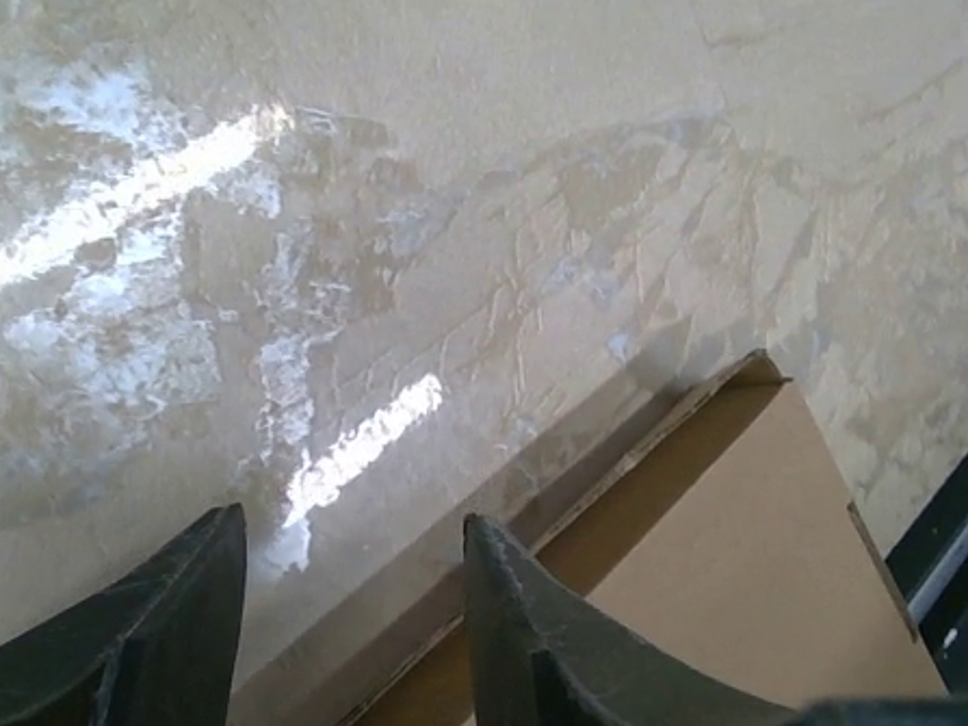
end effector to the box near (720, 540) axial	3 centimetres
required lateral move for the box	right
